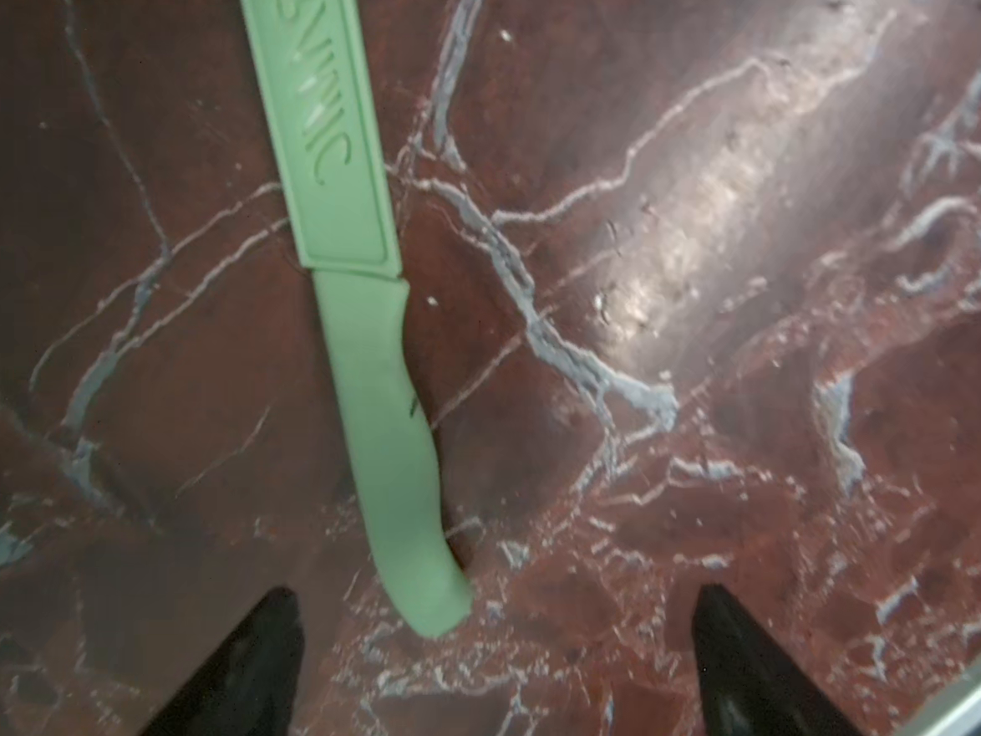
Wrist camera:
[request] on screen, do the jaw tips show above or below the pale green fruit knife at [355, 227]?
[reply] The jaw tips appear below the pale green fruit knife at [355, 227] in the picture.
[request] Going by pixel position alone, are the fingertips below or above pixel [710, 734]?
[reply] In the photo, the fingertips are above pixel [710, 734].
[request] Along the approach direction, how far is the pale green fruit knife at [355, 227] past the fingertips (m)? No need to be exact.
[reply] I'd say 0.04 m.
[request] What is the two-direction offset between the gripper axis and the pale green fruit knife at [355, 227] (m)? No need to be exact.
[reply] Move the gripper 0.03 m to the left and 0.05 m up.
